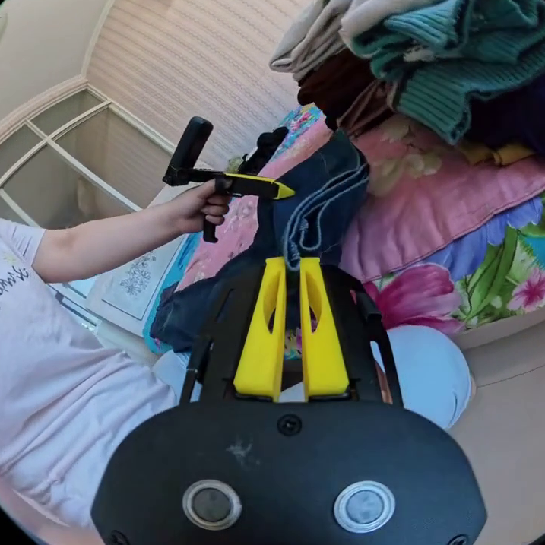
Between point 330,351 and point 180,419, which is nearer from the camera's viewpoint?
point 180,419

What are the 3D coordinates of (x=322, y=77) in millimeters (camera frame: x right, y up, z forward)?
(109, 449, 358)

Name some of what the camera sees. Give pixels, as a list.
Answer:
- jeans (320, 204)

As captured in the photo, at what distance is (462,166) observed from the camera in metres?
0.18

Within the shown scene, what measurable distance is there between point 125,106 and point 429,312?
2.66 m

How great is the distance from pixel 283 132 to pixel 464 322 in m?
1.37

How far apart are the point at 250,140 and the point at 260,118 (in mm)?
229

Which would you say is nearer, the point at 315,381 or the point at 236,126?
the point at 315,381

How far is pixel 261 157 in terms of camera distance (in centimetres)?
116.3

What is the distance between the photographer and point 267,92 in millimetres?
1362

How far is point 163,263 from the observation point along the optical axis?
1.61m

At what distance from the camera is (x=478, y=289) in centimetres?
17.0

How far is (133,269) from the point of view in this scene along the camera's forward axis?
1445mm

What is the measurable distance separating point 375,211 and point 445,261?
13.5 cm

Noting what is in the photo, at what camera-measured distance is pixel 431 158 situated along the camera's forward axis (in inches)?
9.06

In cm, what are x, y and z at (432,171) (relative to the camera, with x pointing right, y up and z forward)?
(22.0, 13.6, 22.1)

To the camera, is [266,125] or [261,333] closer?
[261,333]

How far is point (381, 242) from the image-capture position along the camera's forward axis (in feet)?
0.87
